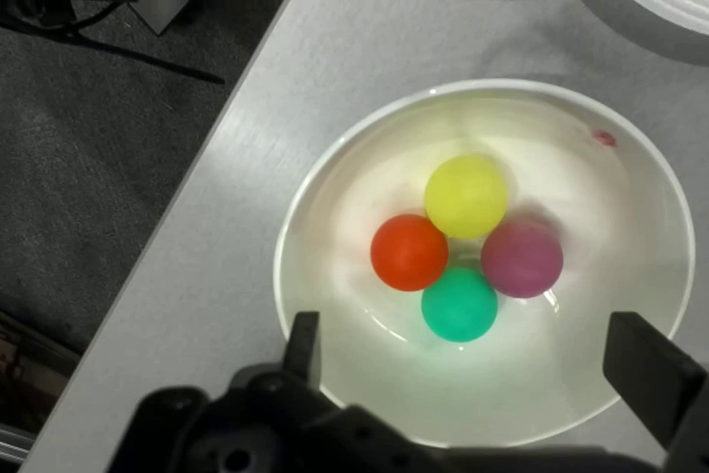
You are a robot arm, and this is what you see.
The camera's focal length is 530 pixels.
How wide does the yellow ball at column 466, row 196 measure?
Answer: 3.9 cm
The green ball at column 460, row 305 width?
Answer: 3.8 cm
Estimate the camera's range to the green ball at column 460, row 305.
Answer: 26.6 cm
I'd like to know the distance between the white bowl at column 586, row 353 and the yellow ball at column 466, row 196.
Answer: 10.2 cm
How wide is the red ball at column 410, row 253, so I know how far to open the claw?
Answer: 3.9 cm
Edge to edge, how wide is the purple ball at column 522, row 258?
Answer: 3.9 cm
